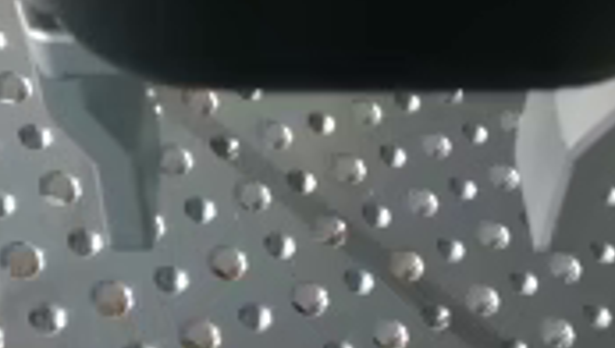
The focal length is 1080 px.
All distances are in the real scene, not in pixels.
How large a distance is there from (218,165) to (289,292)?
0.04m

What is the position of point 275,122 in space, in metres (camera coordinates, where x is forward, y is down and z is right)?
(0.265, -0.013, -0.008)

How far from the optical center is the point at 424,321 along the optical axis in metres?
0.25

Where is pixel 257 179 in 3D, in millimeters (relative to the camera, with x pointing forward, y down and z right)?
(253, 1, -12)

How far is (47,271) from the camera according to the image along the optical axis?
0.22 metres

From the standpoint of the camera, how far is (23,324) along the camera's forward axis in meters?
0.21

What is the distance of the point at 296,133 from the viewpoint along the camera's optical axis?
0.27 metres

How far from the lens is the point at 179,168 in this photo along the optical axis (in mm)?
249

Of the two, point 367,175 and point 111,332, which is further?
point 367,175

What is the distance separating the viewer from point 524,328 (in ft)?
0.84

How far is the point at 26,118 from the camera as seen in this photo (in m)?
0.24

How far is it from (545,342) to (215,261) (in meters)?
0.08

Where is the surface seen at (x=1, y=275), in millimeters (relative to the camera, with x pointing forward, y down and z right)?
(217, 21, -62)

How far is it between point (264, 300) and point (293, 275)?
10 millimetres

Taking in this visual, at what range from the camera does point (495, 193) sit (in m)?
0.28

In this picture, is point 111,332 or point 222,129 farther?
point 222,129

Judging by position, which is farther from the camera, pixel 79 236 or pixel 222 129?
pixel 222 129

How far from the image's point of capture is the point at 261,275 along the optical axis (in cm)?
23.9

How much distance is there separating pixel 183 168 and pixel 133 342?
0.155 feet

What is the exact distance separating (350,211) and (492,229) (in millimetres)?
39

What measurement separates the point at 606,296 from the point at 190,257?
0.350 ft
